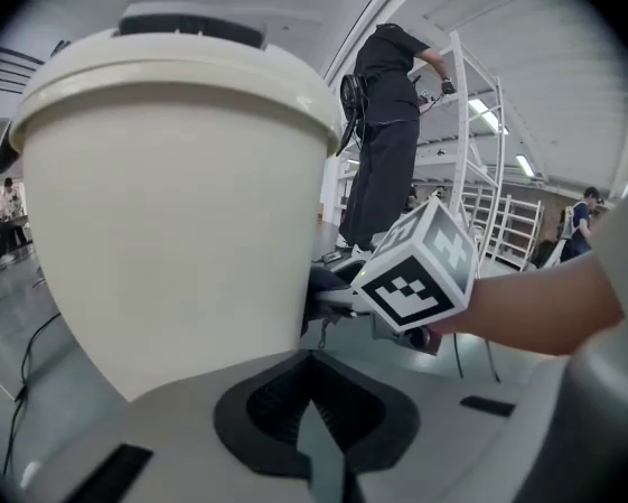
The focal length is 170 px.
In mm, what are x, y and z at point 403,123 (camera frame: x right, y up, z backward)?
(468, 675, -724)

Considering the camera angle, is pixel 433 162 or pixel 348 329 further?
pixel 433 162

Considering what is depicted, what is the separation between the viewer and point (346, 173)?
2.323m

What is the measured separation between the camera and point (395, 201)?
0.852 metres

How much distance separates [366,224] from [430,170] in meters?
0.794

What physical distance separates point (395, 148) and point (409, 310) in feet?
3.108

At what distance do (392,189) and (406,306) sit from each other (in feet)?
2.892

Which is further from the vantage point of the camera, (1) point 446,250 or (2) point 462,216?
(2) point 462,216

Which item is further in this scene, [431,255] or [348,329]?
[348,329]

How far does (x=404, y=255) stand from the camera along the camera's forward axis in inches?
3.88

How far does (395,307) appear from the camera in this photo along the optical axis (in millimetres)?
116

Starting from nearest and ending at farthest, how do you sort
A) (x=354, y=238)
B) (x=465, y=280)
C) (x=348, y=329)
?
(x=465, y=280) < (x=348, y=329) < (x=354, y=238)

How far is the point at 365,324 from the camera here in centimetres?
47.4

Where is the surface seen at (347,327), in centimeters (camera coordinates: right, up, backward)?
(9.9, -21.9, -45.5)

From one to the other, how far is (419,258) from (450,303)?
3.8 cm

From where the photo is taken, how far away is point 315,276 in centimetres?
24.1

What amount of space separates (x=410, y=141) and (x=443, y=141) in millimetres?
1066

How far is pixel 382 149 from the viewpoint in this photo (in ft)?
2.620

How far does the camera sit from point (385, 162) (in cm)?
80.6

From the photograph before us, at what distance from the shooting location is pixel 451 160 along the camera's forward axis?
76.6 cm

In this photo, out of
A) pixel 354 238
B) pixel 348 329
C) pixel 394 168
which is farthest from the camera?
pixel 354 238

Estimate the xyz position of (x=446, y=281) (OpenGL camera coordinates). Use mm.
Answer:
(81, -17, -88)
